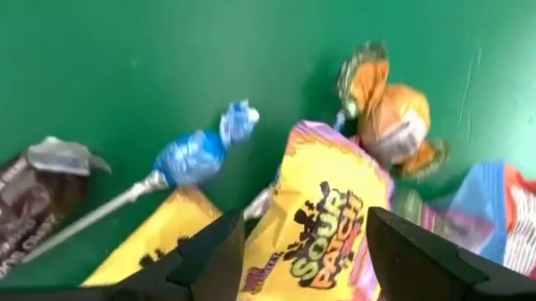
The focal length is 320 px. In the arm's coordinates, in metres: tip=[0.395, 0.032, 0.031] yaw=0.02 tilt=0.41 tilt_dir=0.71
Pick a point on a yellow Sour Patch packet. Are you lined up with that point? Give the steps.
Yellow Sour Patch packet: pixel (322, 226)
Going straight down, the gripper lands at: (302, 228)
Gap right in the image ≈ 0.009 m
Gap up in the image ≈ 0.000 m
Image right, in the arm's axes = (cos(yaw), sin(yaw)) = (cos(0.02), sin(0.02)) = (1.000, 0.020)
Image up, in the arm's axes = (-sin(yaw), cos(yaw)) = (-0.020, 1.000)
Move = gap right · image right + gap up · image up = 0.009 · (1.000, 0.020) + 0.000 · (-0.020, 1.000) = (0.009, 0.000) m
Goal = tip + move = (0.395, 0.032) + (0.009, 0.000) = (0.404, 0.032) m
Length of the move = √(0.009² + 0.000²) = 0.009 m
Lined up (within 0.02 m)? 0.009 < 0.02, so yes
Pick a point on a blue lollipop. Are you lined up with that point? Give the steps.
Blue lollipop: pixel (189, 156)
Going straight down, the gripper lands at: (302, 228)
Gap right in the image ≈ -0.037 m
Gap up in the image ≈ 0.025 m
Image right, in the arm's axes = (cos(yaw), sin(yaw)) = (cos(0.02), sin(0.02)) = (1.000, 0.020)
Image up, in the arm's axes = (-sin(yaw), cos(yaw)) = (-0.020, 1.000)
Move = gap right · image right + gap up · image up = -0.037 · (1.000, 0.020) + 0.025 · (-0.020, 1.000) = (-0.037, 0.024) m
Goal = tip + move = (0.395, 0.032) + (-0.037, 0.024) = (0.358, 0.056) m
Length of the move = √((-0.037)² + 0.024²) = 0.044 m
Lined up (within 0.02 m)? 0.044 ≥ 0.02, so no
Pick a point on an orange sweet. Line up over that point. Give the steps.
Orange sweet: pixel (393, 115)
Going straight down, the gripper lands at: (302, 228)
Gap right in the image ≈ 0.045 m
Gap up in the image ≈ 0.041 m
Image right, in the arm's axes = (cos(yaw), sin(yaw)) = (cos(0.02), sin(0.02)) = (1.000, 0.020)
Image up, in the arm's axes = (-sin(yaw), cos(yaw)) = (-0.020, 1.000)
Move = gap right · image right + gap up · image up = 0.045 · (1.000, 0.020) + 0.041 · (-0.020, 1.000) = (0.044, 0.042) m
Goal = tip + move = (0.395, 0.032) + (0.044, 0.042) = (0.439, 0.074) m
Length of the move = √(0.044² + 0.042²) = 0.061 m
Lined up to begin with (within 0.02 m)? 0.061 ≥ 0.02, so no
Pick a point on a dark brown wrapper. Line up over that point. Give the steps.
Dark brown wrapper: pixel (13, 199)
Going straight down, the gripper lands at: (302, 228)
Gap right in the image ≈ -0.087 m
Gap up in the image ≈ 0.013 m
Image right, in the arm's axes = (cos(yaw), sin(yaw)) = (cos(0.02), sin(0.02)) = (1.000, 0.020)
Image up, in the arm's axes = (-sin(yaw), cos(yaw)) = (-0.020, 1.000)
Move = gap right · image right + gap up · image up = -0.087 · (1.000, 0.020) + 0.013 · (-0.020, 1.000) = (-0.087, 0.011) m
Goal = tip + move = (0.395, 0.032) + (-0.087, 0.011) = (0.308, 0.043) m
Length of the move = √((-0.087)² + 0.011²) = 0.088 m
Lined up to begin with (within 0.02 m)? 0.088 ≥ 0.02, so no
